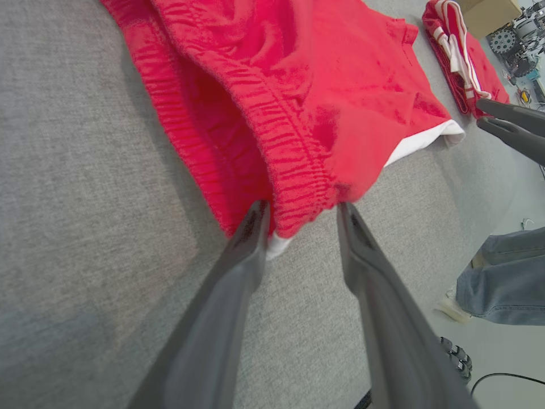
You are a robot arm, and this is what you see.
range to the spot at pixel (485, 162)	14in
camera-to-spot at pixel (48, 233) distance	4in
viewer distance to the spot at pixel (88, 222)	4in
depth order the spot at pixel (449, 234) vs the spot at pixel (165, 303) - farther	the spot at pixel (449, 234)
